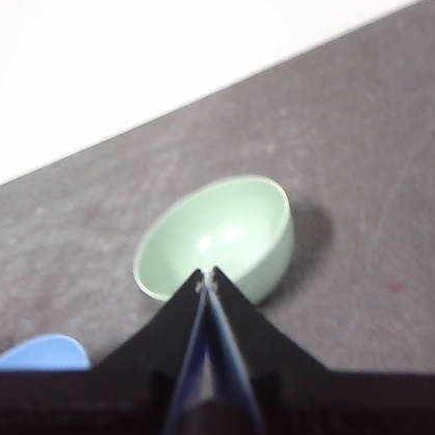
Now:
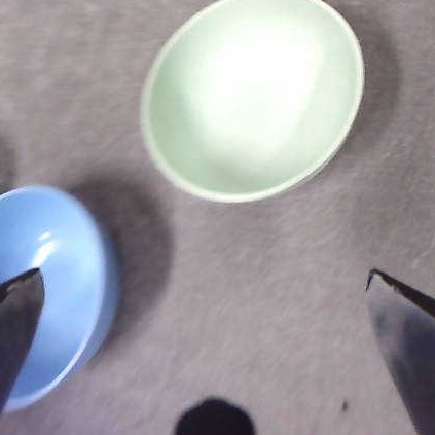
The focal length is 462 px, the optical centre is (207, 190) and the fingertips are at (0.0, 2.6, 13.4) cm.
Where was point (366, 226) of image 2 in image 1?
[330, 327]
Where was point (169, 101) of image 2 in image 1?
[159, 265]
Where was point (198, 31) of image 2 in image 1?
[180, 216]
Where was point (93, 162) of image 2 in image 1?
[92, 344]
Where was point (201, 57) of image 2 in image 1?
[183, 236]
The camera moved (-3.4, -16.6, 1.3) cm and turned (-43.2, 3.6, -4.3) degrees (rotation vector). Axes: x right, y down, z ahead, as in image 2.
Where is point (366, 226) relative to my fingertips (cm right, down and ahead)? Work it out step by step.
Match in image 1: (330, 327)
Lens distortion: small
Without the rotation = (330, 327) rotated by (43.2, -3.6, 4.3) degrees = (308, -32)
Shift in y = -32 - 226 = -258 px
Pixels from centre = -32 - 190 = -222 px
Depth = (focal length * move down - pixels from centre * move ahead) / shift = (462 * (-16.6) - (-222) * 1.3) / (-258) = (-7669.2 - (-288.6)) / (-258) = -7380.6 / (-258) = 28.6 cm
Right of the camera = (x - centre x) * depth / focal length = (366 - 207) * 28.6 / 462 = 9.8 cm
Down from the camera = (y - centre y) * depth / focal length = (226 - 190) * 28.6 / 462 = 2.2 cm
From the fingertips = (right, down, depth) - fingertips = (9.8, 2.2, 28.6) - (0.0, 2.6, 13.4) = (9.8, -0.4, 15.2) cm
Would closing now pinch that exact spot? no
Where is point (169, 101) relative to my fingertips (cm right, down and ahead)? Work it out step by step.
Match in image 1: (159, 265)
Lens distortion: small
Without the rotation = (159, 265) rotated by (43.2, -3.6, 4.3) degrees = (124, -129)
Shift in y = -129 - 101 = -230 px
Pixels from centre = -129 - 190 = -319 px
Depth = (focal length * move down - pixels from centre * move ahead) / shift = (462 * (-16.6) - (-319) * 1.3) / (-230) = (-7669.2 - (-414.7)) / (-230) = -7254.5 / (-230) = 31.5 cm
Right of the camera = (x - centre x) * depth / focal length = (169 - 207) * 31.5 / 462 = -2.6 cm
Down from the camera = (y - centre y) * depth / focal length = (101 - 190) * 31.5 / 462 = -6.1 cm
From the fingertips = (right, down, depth) - fingertips = (-2.6, -6.1, 31.5) - (0.0, 2.6, 13.4) = (-2.6, -8.7, 18.1) cm
Would closing now pinch that exact spot? no
